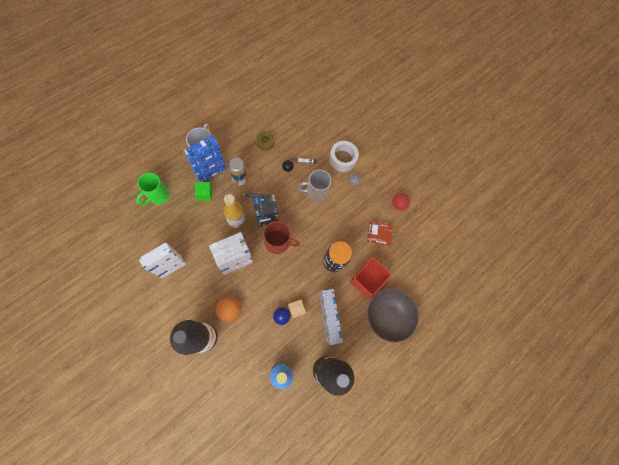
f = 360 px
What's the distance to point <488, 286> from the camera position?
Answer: Approximately 1.31 meters.
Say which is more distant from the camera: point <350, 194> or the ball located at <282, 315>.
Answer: Point <350, 194> is further away.
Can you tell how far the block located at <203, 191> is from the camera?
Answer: 1.27 meters or so.
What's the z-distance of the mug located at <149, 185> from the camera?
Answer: The mug located at <149, 185> sits about 1.27 meters away.
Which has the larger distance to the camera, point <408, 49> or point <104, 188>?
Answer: Point <408, 49> lies farther out.
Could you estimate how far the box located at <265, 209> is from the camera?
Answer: About 1.20 meters from the camera.
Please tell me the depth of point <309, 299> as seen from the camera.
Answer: Depth: 1.24 meters.
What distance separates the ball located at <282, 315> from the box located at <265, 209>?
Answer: My estimate is 0.35 meters.
